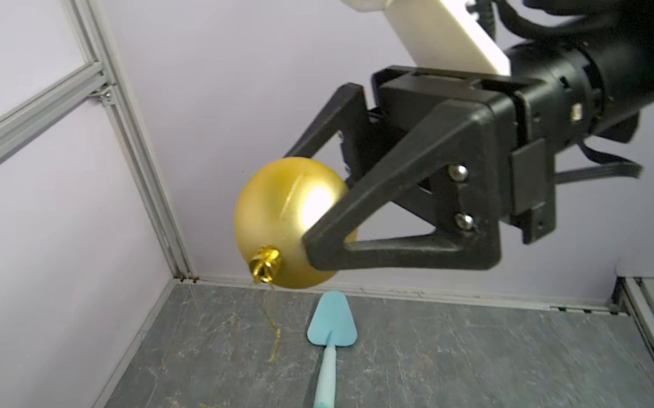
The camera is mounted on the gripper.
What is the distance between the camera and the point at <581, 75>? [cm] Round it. 19 cm
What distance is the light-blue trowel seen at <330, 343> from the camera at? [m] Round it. 0.63 m
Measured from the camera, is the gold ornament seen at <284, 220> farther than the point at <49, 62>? No
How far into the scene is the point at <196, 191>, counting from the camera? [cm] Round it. 73 cm
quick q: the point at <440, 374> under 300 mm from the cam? No
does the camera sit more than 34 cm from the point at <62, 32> Yes
